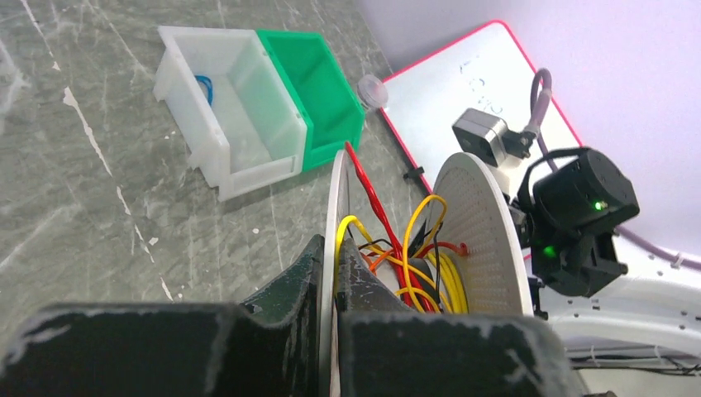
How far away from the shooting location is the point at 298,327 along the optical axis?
2.48 inches

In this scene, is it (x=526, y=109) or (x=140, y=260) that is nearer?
(x=140, y=260)

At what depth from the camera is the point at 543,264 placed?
376 millimetres

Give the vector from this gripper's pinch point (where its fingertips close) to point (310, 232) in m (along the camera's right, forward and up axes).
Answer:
(-0.047, 0.331, -0.026)

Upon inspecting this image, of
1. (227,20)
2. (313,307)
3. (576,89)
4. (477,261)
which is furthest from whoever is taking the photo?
(576,89)

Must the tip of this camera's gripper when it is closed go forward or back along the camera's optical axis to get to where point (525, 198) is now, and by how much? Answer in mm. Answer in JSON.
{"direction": "forward", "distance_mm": 194}

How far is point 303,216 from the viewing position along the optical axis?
48.4cm

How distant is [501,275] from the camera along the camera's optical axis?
130 millimetres

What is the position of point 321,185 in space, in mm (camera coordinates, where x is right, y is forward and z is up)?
(-40, 526, 22)

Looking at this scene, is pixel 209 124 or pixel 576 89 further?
pixel 576 89

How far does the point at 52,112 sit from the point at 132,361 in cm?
41.7

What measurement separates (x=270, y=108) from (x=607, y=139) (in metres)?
0.601

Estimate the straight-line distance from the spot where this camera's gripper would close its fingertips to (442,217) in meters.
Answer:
0.066

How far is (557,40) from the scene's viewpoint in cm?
64.4

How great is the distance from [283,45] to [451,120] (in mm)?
341

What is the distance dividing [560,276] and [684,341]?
0.208 metres

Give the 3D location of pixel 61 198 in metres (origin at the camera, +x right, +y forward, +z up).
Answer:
(-0.259, 0.317, 0.002)

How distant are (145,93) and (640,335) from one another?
0.663 metres

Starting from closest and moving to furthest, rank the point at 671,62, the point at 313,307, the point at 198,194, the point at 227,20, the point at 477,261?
the point at 313,307
the point at 477,261
the point at 198,194
the point at 227,20
the point at 671,62

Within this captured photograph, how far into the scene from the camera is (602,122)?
2.102 ft

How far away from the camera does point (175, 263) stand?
0.358 metres

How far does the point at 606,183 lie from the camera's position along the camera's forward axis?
0.304 meters

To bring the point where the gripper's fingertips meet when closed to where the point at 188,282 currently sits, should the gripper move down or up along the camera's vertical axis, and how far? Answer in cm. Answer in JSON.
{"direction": "down", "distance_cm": 6.5}

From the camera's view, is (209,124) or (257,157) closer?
(209,124)

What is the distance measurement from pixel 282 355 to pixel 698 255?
33.07 inches

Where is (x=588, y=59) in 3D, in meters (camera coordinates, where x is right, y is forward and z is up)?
(0.423, 0.625, 0.249)

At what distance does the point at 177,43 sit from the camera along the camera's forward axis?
373mm
